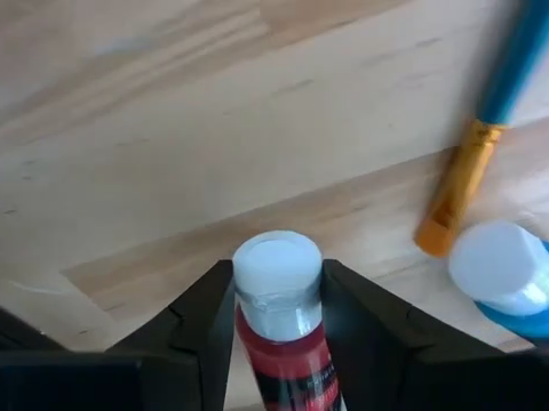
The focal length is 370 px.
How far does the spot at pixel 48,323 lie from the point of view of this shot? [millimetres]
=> 134 mm.
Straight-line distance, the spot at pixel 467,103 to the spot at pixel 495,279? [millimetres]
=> 59 mm.
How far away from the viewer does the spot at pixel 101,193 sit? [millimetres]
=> 96 mm.
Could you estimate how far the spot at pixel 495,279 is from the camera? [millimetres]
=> 122 mm.
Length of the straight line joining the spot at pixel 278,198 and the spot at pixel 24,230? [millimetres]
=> 74 mm.
